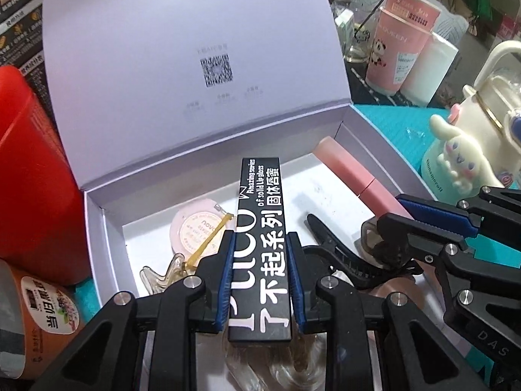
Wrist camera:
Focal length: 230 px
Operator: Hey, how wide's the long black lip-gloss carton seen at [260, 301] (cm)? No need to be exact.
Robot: 2 cm or so.
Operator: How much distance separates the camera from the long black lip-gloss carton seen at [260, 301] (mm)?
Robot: Close to 86 mm.
